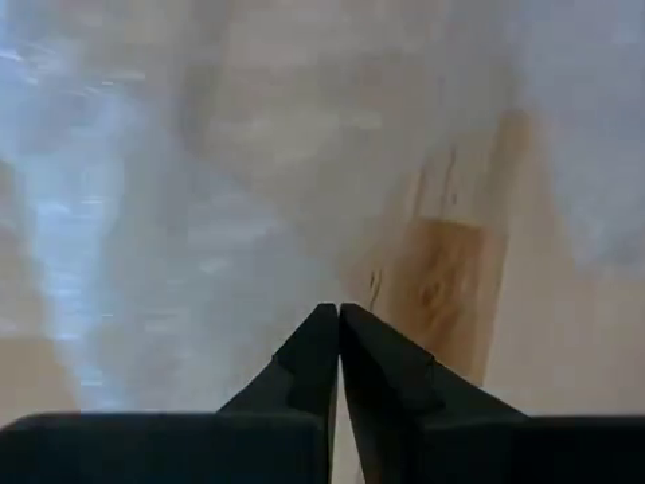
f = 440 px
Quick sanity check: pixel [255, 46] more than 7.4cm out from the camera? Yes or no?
yes
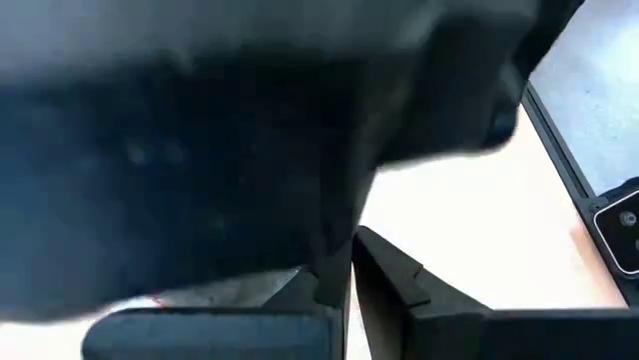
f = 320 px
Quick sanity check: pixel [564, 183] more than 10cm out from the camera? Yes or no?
yes
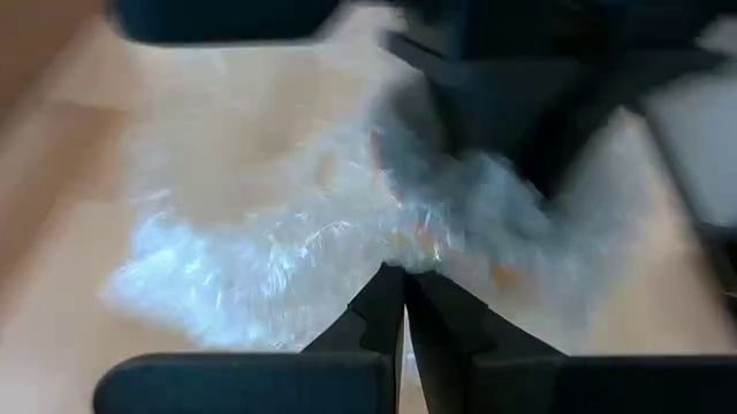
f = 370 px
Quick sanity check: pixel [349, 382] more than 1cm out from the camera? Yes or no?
yes
